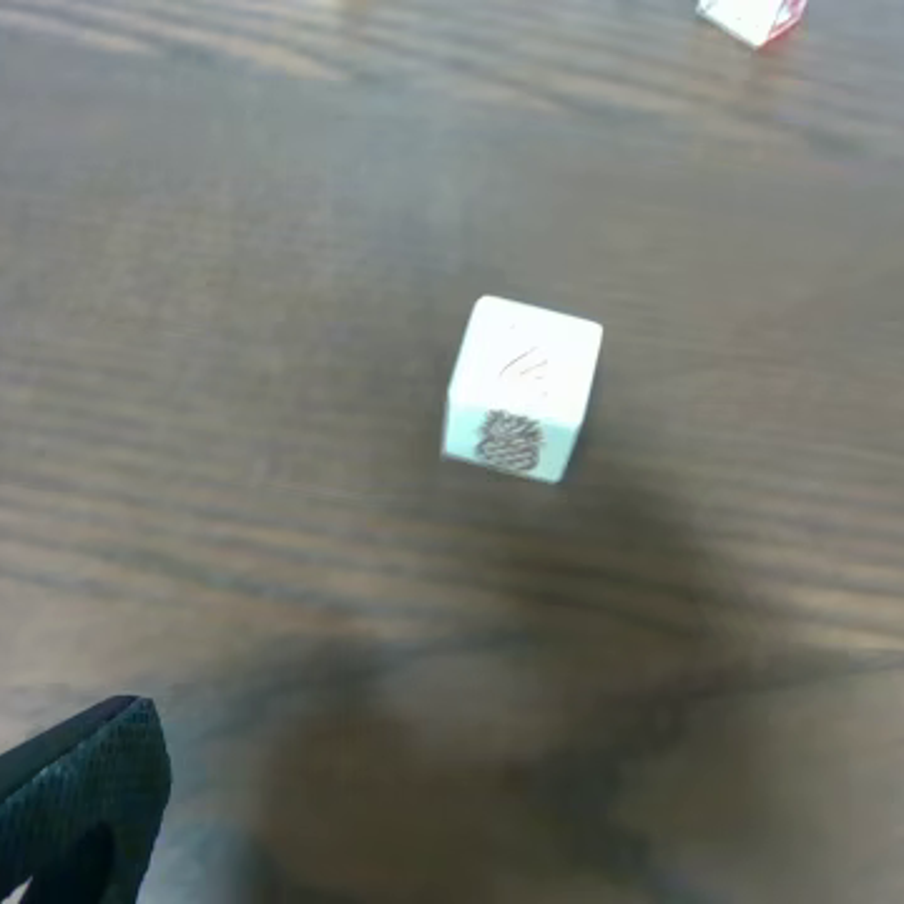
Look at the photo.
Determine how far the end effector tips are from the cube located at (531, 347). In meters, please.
From the fingertips, the distance to the cube located at (531, 347) comes to 0.108 metres.
